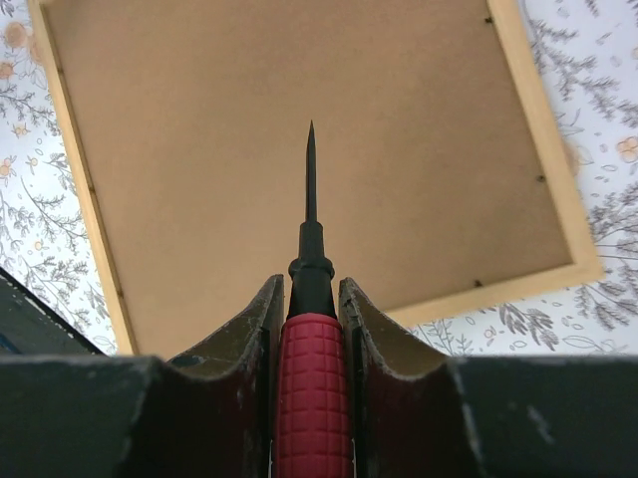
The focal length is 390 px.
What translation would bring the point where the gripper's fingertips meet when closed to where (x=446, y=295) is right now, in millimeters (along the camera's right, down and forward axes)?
(103, 25, 156)

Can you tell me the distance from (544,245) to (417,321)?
110mm

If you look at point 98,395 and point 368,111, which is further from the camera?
point 368,111

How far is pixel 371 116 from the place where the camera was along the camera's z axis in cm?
31.4

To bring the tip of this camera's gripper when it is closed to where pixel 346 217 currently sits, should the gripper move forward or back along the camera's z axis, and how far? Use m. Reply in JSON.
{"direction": "forward", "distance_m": 0.172}

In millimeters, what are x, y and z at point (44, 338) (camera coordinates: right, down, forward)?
(-291, 104, 411)

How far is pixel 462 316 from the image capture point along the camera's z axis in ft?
1.007

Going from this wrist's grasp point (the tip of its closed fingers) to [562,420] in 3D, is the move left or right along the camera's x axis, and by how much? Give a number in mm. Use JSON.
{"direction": "right", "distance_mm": 22}

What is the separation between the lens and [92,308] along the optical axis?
15.66 inches

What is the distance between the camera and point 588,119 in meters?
0.281

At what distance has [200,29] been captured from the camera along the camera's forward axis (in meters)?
0.351

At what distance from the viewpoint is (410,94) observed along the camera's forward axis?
30.6cm

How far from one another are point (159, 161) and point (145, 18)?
137 mm

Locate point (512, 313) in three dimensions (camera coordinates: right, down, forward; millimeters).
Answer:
(150, 56, 298)

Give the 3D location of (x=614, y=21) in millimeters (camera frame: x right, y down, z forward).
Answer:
(211, -156, 276)

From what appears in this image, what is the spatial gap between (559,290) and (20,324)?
0.522 meters

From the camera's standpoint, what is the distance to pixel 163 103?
36.2 cm

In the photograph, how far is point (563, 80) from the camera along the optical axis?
284mm

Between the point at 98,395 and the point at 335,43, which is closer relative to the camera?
the point at 98,395

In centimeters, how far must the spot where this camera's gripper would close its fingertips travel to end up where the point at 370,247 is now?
17.4

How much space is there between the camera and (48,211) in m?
0.409

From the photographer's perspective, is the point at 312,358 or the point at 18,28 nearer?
the point at 312,358

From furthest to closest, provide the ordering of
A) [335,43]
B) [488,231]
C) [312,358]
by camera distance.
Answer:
[335,43], [488,231], [312,358]

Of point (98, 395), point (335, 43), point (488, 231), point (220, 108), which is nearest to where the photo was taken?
point (98, 395)

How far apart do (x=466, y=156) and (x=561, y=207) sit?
78 mm

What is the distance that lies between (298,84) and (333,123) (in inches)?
1.84

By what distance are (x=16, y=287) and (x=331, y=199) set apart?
0.365 metres
